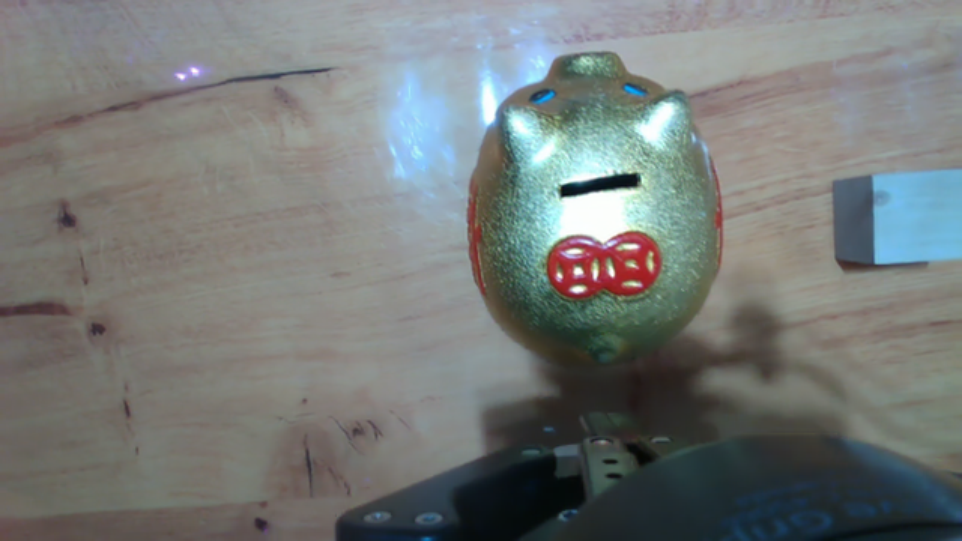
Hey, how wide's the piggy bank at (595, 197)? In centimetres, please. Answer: I'd say 12.1 centimeters.
